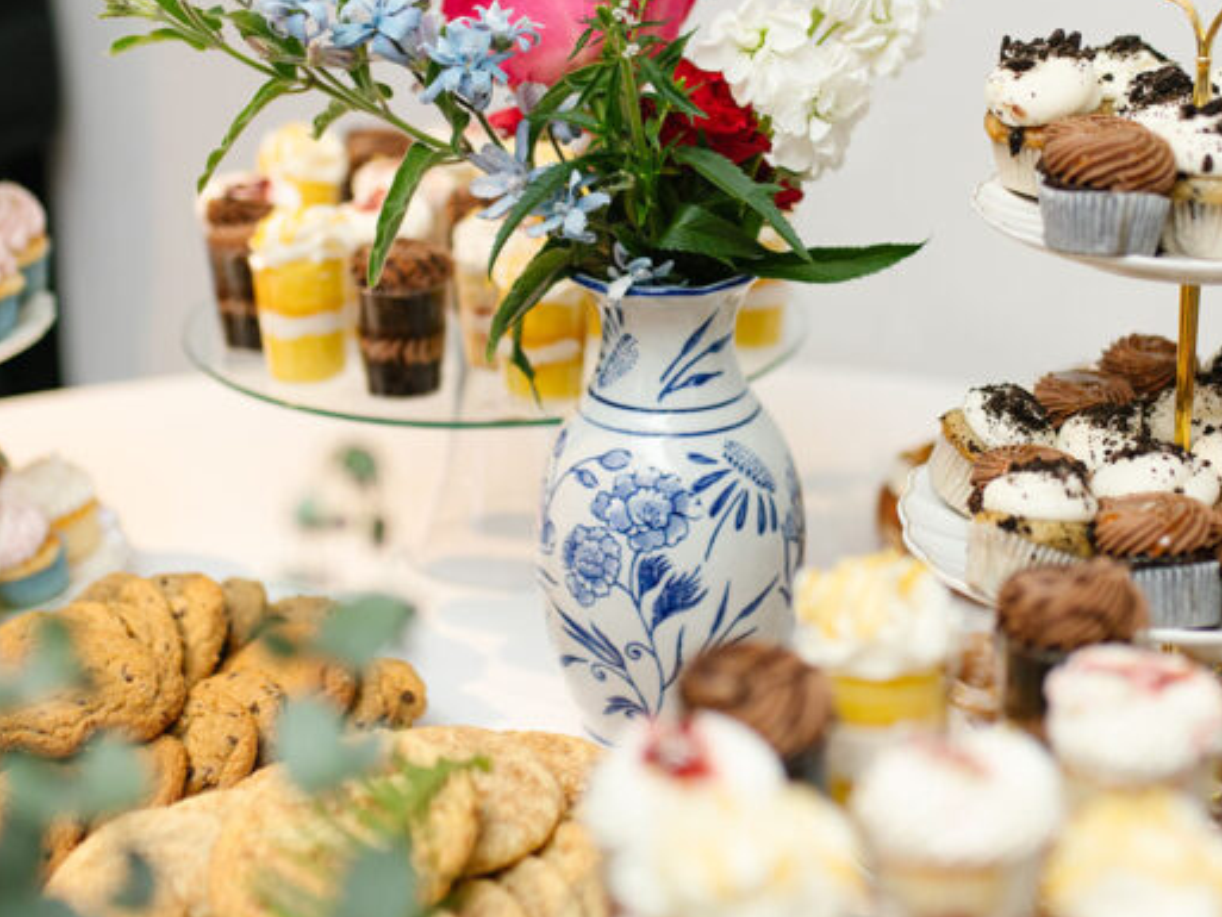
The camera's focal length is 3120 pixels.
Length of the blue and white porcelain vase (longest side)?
Roughly 14.9 centimetres.
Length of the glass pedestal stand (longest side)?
Roughly 25.1 centimetres.
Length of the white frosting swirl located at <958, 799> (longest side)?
Roughly 5.5 centimetres.
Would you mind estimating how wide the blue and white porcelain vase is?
Roughly 9.0 centimetres.
